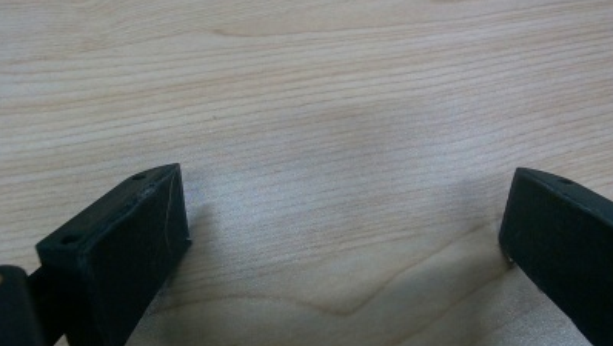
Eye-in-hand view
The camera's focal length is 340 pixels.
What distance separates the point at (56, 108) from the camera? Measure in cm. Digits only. 11.8
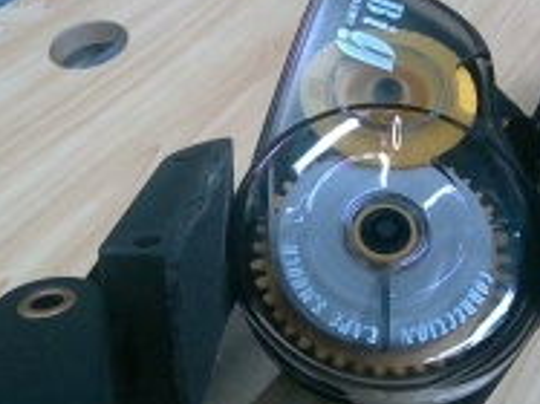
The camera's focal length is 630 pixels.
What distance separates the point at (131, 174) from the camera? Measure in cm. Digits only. 33.0
